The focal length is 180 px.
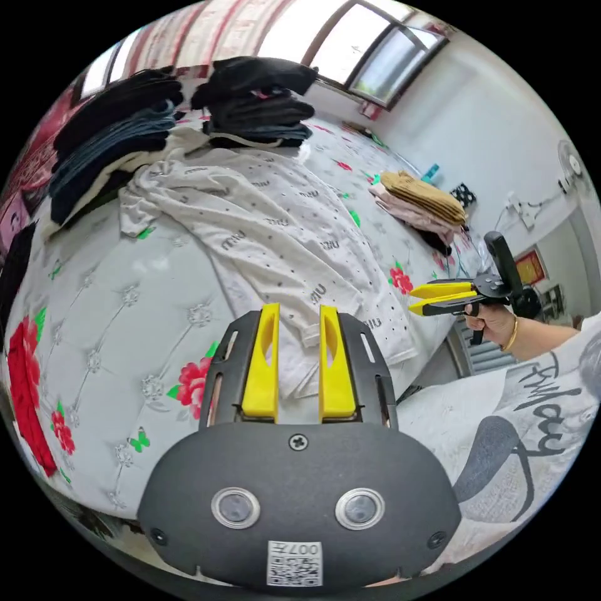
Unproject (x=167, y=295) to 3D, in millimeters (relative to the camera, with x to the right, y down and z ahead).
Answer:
(-227, -18, 246)

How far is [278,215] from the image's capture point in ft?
1.168

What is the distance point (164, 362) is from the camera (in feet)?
0.688

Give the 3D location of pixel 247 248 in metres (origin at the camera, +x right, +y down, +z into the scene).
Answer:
(-0.101, -0.105, 0.307)

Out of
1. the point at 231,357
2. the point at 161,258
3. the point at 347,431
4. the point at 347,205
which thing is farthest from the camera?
the point at 347,205

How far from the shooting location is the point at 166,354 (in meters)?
0.215

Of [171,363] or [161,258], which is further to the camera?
[161,258]

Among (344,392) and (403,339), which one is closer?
(344,392)

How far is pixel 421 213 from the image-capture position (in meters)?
0.567

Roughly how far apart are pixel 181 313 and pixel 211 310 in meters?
0.052

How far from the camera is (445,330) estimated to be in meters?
0.464

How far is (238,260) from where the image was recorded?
0.948 ft

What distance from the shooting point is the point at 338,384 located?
0.235 ft

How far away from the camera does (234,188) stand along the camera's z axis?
342mm

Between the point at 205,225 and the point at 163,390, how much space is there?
304 mm

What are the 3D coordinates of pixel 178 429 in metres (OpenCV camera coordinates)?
(-0.178, 0.177, 0.178)

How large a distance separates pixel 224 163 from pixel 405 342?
0.699 meters

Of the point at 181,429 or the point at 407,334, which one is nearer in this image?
the point at 181,429

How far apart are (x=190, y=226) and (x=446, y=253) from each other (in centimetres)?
101.8

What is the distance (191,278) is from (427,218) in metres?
0.829

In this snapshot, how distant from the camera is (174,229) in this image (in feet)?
0.957

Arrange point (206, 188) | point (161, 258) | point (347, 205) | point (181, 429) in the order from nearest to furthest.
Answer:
point (181, 429), point (161, 258), point (206, 188), point (347, 205)

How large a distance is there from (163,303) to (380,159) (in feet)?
5.733
